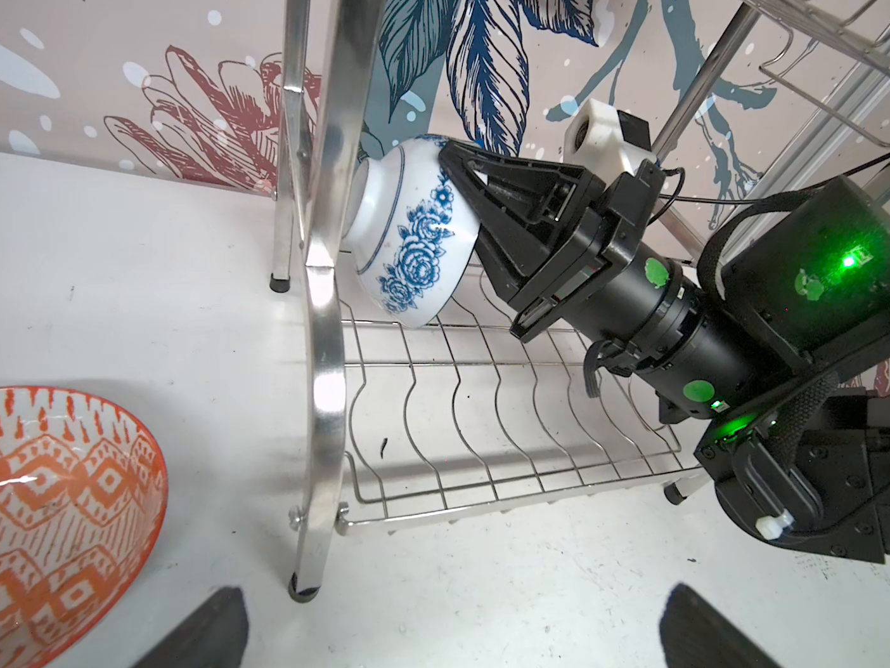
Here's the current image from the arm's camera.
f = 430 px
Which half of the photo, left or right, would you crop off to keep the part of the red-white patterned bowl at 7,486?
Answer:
Right.
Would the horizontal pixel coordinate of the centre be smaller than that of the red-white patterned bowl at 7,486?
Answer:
No.
